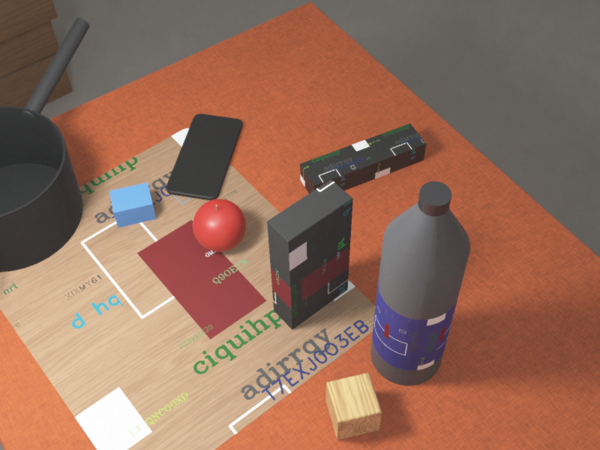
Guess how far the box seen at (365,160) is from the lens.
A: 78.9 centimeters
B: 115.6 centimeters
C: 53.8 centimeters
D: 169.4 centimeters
B: 115.6 centimeters
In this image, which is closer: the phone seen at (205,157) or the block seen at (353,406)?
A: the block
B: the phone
A: the block
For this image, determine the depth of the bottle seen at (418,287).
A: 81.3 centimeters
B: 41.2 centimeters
A: 81.3 centimeters
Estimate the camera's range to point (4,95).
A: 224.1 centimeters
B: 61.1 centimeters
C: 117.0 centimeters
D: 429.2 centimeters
A: 224.1 centimeters
